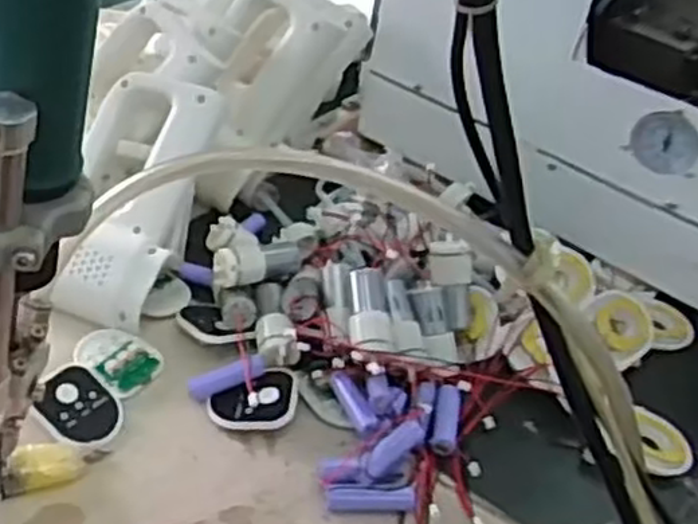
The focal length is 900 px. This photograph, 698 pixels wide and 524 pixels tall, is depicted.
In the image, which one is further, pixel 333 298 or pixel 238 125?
pixel 238 125

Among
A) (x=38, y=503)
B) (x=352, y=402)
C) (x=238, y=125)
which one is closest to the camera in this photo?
(x=38, y=503)

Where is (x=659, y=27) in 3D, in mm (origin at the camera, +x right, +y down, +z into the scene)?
(253, -196, 794)

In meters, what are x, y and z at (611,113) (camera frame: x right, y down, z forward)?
(0.192, -0.112, 0.712)

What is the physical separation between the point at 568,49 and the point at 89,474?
0.465 meters

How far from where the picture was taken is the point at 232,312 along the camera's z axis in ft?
2.006

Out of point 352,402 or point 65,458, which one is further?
point 352,402

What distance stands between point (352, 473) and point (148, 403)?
0.139 m

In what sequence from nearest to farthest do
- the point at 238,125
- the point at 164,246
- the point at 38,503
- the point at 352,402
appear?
the point at 38,503 < the point at 352,402 < the point at 164,246 < the point at 238,125

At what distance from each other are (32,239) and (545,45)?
54.6 cm

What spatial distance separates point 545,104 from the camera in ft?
2.441

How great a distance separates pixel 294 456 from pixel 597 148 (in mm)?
351

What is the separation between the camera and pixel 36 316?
0.346m

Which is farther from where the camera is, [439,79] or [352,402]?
[439,79]

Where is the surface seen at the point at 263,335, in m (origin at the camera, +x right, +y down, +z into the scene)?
(-0.059, 0.050, 0.611)

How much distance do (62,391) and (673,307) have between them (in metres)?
0.454

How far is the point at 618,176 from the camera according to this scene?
0.734m

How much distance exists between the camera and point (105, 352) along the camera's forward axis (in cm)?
60.0

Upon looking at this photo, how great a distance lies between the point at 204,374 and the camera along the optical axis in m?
0.595

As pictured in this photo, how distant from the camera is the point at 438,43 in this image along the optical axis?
30.07 inches

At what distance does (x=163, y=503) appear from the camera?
1.699 ft

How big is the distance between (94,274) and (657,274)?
433 millimetres

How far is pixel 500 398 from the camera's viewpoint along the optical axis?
0.610 metres
